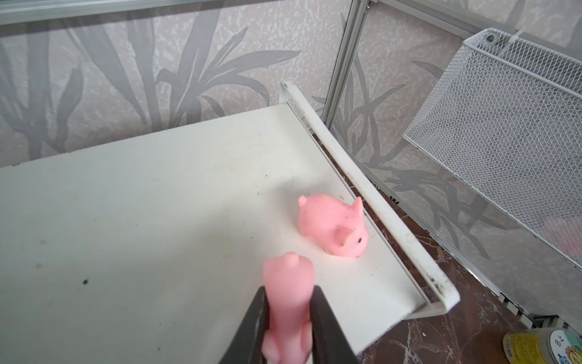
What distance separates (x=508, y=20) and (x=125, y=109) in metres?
0.641

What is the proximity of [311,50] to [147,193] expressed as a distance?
50.2 centimetres

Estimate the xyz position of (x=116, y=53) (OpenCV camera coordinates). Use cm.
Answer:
(-24.5, -16.8, 28.7)

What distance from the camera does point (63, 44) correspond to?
0.824ft

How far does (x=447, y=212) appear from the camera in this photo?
550 millimetres

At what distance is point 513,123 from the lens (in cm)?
35.6

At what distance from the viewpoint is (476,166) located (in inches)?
15.64

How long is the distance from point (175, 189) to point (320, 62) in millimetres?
532

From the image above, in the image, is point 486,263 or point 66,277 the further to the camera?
point 486,263

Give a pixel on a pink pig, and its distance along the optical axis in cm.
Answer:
(288,281), 8.3 cm

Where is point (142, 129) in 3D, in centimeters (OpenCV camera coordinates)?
(-27.2, -8.9, 37.7)

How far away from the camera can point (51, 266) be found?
115 millimetres

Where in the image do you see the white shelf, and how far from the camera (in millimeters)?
(158,205), 142 millimeters

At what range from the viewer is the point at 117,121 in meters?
0.343

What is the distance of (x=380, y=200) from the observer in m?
0.136

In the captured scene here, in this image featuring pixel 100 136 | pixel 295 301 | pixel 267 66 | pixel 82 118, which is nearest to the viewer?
pixel 295 301

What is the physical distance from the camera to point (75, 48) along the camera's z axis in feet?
0.853

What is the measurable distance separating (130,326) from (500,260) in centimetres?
72.1

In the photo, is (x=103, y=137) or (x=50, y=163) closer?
(x=50, y=163)
